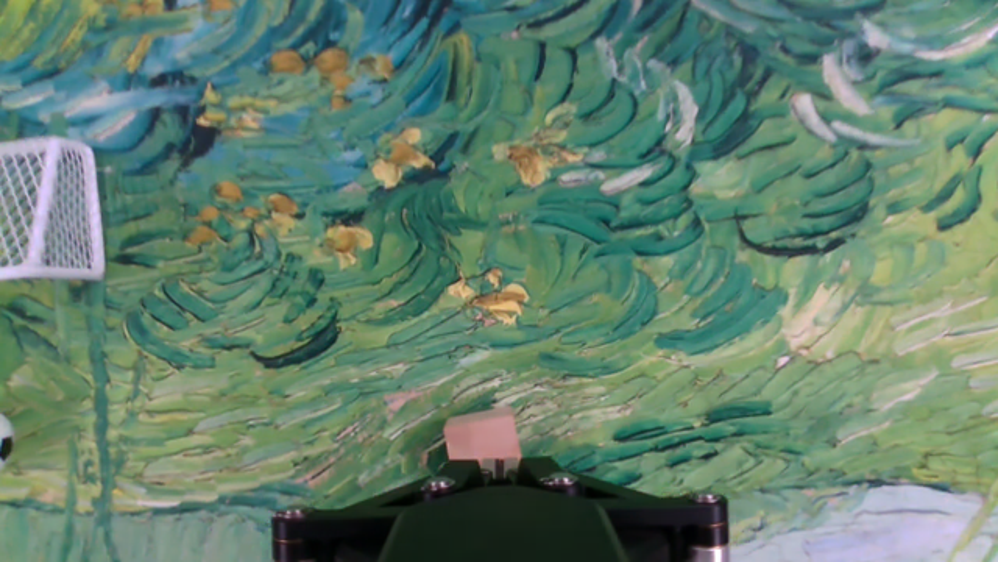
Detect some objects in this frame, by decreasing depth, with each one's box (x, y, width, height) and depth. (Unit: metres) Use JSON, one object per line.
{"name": "black and white ball", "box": [0, 415, 14, 53], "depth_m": 0.305}
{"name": "pink cube", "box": [444, 406, 77, 56], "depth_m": 0.297}
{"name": "white toy goal", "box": [0, 137, 104, 144], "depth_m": 0.288}

